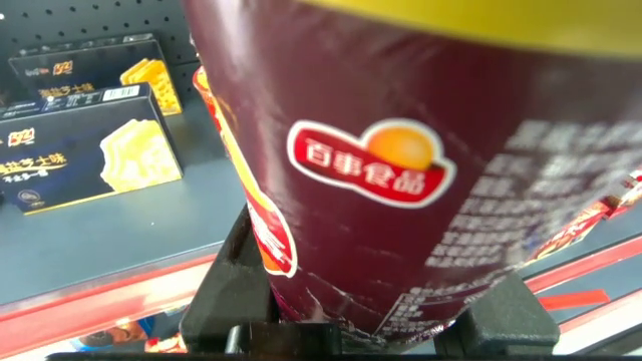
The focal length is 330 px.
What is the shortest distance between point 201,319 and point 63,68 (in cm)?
44.2

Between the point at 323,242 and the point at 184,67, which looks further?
the point at 184,67

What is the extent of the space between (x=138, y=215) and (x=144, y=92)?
123mm

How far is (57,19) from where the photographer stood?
1.235 ft

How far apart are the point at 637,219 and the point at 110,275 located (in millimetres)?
1114

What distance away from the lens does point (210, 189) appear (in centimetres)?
35.8

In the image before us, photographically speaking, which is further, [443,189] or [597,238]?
[597,238]

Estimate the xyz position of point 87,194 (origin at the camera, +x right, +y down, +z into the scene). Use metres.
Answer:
(-0.241, 0.008, 0.338)

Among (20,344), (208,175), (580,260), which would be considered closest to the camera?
(20,344)

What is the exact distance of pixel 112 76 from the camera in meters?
0.400

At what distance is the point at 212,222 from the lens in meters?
0.327

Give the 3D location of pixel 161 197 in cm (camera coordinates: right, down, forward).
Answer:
(-16.9, 1.1, 34.9)

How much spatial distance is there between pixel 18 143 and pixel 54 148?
0.081 ft

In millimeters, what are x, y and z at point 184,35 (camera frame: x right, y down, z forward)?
(-180, -202, 434)

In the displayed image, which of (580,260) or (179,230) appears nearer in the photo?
(179,230)

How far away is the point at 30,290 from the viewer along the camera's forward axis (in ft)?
0.906

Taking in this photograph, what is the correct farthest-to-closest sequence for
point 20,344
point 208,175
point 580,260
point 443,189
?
point 580,260 → point 208,175 → point 20,344 → point 443,189

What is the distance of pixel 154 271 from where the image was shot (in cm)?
29.0

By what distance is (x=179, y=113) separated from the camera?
461mm

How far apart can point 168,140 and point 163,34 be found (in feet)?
0.610

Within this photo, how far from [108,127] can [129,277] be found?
13.8 centimetres

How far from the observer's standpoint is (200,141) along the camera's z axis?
416 millimetres

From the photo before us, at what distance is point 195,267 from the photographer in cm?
29.8
